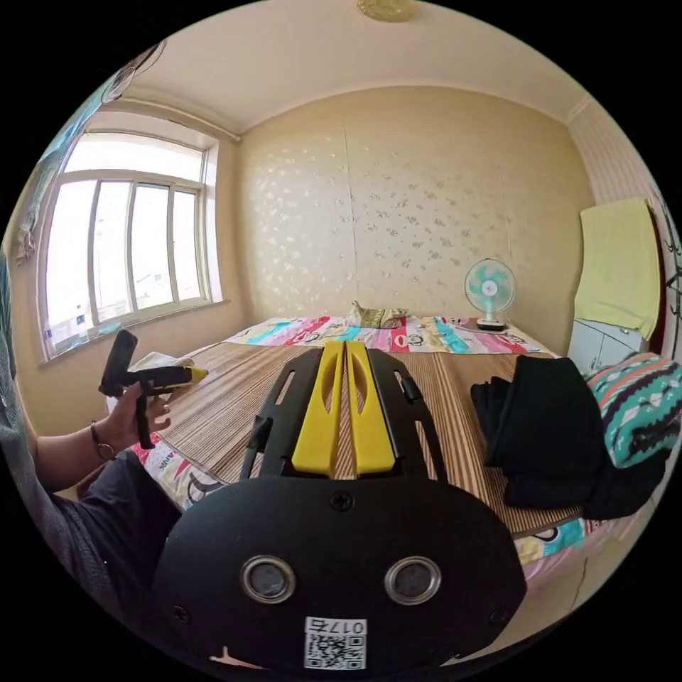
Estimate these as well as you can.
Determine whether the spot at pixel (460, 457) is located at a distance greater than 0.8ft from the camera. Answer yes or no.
Yes

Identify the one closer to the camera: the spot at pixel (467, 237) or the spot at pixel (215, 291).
The spot at pixel (467, 237)

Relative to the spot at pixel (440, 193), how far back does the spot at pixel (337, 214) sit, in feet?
1.0ft

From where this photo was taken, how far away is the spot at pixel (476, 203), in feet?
3.8ft

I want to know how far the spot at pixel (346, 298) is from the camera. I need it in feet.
5.9ft

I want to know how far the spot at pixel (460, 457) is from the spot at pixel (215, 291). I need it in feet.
8.2ft

